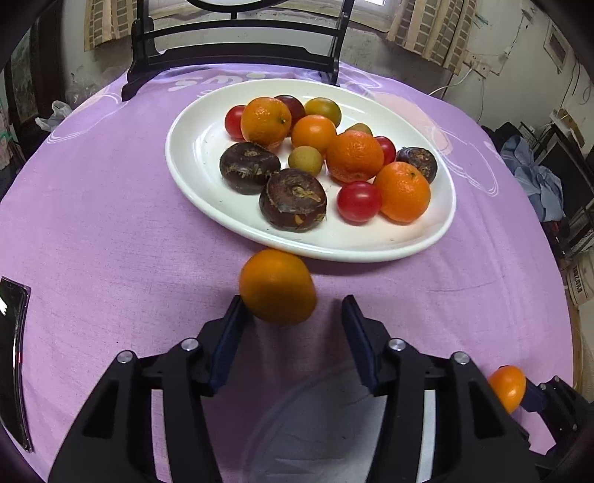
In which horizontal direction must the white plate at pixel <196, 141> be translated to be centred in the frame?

right

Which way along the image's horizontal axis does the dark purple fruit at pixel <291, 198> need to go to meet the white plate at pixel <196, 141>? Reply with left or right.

left

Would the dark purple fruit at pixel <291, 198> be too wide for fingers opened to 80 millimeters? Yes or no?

No.

